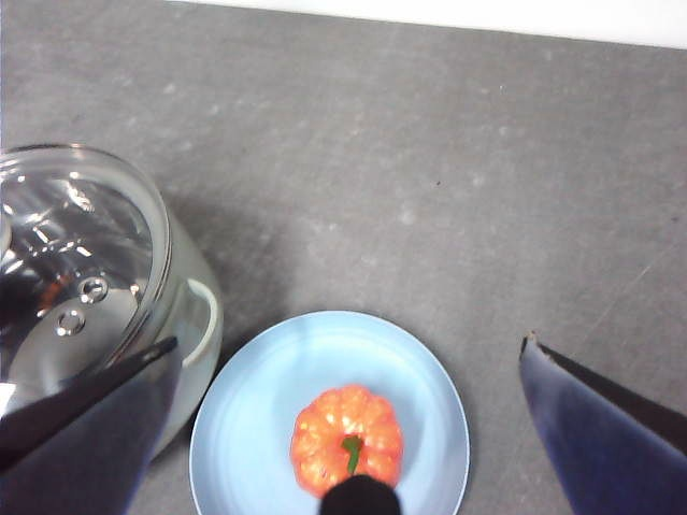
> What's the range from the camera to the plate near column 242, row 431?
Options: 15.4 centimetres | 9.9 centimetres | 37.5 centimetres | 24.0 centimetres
37.5 centimetres
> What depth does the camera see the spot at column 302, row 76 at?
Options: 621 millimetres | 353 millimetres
621 millimetres
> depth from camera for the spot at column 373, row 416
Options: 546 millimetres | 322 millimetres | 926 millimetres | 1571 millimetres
322 millimetres
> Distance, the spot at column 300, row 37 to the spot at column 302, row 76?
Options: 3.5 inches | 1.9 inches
3.5 inches
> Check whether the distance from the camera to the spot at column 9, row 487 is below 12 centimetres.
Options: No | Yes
Yes
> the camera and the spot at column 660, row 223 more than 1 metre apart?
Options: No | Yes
No
